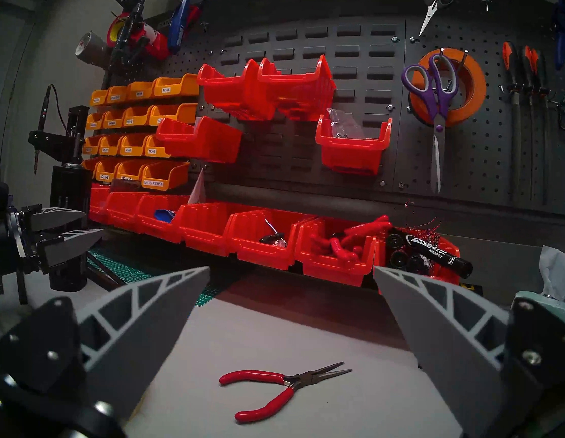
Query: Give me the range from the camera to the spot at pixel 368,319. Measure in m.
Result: The camera is 0.41 meters from the spot at pixel 368,319.
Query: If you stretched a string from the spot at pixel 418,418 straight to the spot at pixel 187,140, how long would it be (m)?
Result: 0.50 meters or so.
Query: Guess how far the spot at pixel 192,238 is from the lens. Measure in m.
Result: About 0.40 meters from the camera.
